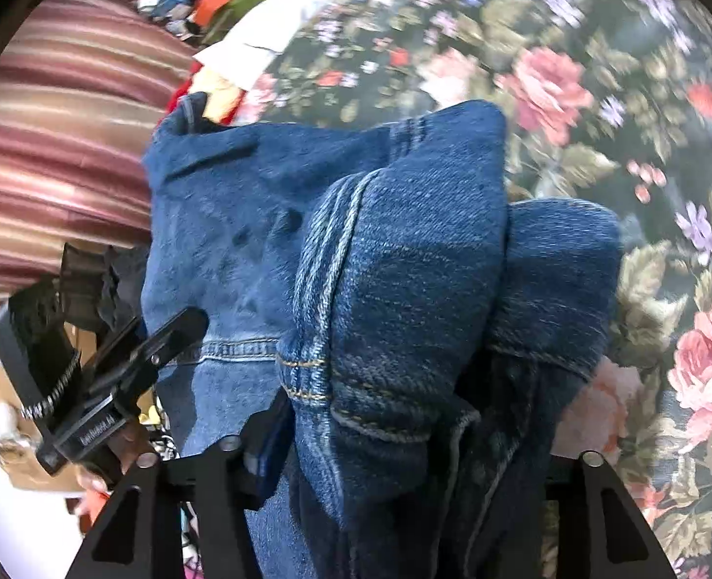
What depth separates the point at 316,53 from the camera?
0.674 ft

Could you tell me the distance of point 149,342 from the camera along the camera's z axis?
0.137 m

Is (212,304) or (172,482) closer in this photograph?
(172,482)

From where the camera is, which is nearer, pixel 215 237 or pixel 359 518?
pixel 359 518

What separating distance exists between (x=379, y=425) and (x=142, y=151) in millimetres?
1676

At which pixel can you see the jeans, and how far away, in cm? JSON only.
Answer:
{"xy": [406, 289], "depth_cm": 6.7}

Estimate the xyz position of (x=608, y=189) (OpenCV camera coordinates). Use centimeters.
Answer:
(11.1, -4.7, 9.2)

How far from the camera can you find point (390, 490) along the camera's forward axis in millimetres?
68

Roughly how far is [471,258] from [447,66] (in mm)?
162

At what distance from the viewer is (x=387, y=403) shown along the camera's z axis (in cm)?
6.7

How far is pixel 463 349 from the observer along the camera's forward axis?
0.070m

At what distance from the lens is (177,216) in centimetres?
15.9

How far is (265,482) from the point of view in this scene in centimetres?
6.7

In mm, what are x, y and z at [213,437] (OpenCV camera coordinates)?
(-73, 73, 125)

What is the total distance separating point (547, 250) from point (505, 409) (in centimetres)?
4.6

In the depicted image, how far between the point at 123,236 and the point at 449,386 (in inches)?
66.25

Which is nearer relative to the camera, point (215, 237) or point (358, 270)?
point (358, 270)

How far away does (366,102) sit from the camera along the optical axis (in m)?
0.190
